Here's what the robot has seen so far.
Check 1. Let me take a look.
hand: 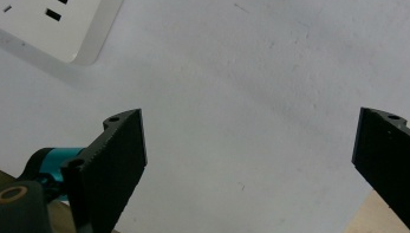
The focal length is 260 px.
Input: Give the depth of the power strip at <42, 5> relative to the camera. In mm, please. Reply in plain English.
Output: About 198 mm.
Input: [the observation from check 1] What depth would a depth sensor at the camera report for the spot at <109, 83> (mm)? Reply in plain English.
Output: About 233 mm.
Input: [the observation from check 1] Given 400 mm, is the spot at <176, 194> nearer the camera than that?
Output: Yes
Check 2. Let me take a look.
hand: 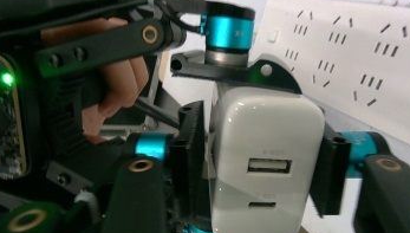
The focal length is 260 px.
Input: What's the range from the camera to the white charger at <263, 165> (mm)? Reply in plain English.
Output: 59 mm.
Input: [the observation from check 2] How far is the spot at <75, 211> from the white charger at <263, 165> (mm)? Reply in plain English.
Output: My estimate is 53 mm.
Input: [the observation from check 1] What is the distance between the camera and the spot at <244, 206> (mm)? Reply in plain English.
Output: 239 mm from the camera.
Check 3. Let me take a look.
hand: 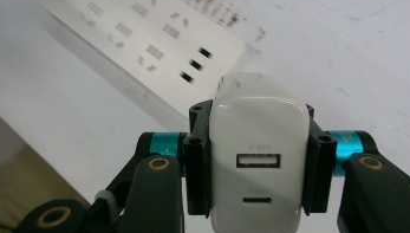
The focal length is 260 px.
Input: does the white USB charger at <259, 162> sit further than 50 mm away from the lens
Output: Yes
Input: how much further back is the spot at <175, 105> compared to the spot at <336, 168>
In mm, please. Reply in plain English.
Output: The spot at <175, 105> sits 153 mm further back.
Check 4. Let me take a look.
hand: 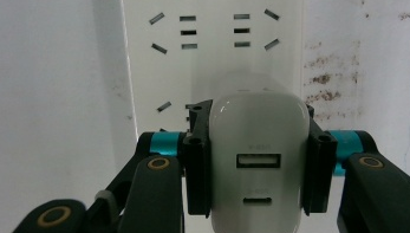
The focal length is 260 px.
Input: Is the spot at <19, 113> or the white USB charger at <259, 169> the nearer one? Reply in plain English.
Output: Pretty sure it's the white USB charger at <259, 169>.
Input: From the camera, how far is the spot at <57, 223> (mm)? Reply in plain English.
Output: The spot at <57, 223> sits about 54 mm away.
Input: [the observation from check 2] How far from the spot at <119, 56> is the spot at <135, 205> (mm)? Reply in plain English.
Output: They're about 39 mm apart.
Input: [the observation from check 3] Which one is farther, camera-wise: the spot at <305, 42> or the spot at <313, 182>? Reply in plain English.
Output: The spot at <305, 42>, it's more distant.
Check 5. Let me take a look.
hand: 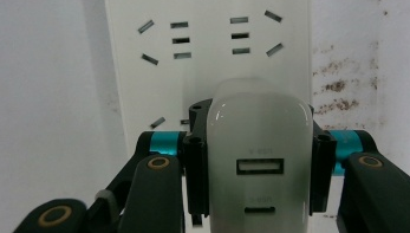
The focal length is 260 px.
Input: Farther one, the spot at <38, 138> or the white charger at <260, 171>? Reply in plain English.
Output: It would be the spot at <38, 138>.
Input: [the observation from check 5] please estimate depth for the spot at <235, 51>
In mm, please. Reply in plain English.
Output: 108 mm, roughly.
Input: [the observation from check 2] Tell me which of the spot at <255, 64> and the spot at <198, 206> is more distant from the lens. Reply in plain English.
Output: The farther one is the spot at <198, 206>.
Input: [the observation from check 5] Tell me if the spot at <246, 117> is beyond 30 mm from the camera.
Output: Yes
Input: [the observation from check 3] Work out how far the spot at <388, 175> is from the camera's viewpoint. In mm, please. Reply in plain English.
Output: I'd say 63 mm.
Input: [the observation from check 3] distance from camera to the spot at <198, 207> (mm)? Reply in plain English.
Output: Depth: 84 mm.
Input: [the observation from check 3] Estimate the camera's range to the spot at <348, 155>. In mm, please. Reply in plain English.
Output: Depth: 81 mm.
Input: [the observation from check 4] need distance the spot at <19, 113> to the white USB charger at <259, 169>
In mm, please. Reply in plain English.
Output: Roughly 155 mm.
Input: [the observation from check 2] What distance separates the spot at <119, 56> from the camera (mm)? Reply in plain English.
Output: Estimated at 71 mm.
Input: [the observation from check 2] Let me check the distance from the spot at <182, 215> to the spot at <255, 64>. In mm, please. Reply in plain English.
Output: The distance is about 60 mm.
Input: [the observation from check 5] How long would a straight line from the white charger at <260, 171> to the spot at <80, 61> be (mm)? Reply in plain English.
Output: 118 mm or so.
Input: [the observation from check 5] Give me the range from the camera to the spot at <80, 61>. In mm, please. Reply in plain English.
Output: It's about 145 mm away.
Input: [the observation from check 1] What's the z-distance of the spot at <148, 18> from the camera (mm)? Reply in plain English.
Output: Approximately 219 mm.
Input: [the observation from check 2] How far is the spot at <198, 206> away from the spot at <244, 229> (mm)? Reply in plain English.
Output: It comes to 30 mm.
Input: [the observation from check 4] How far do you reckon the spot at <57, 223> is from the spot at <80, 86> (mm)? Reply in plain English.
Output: About 119 mm, straight-line.
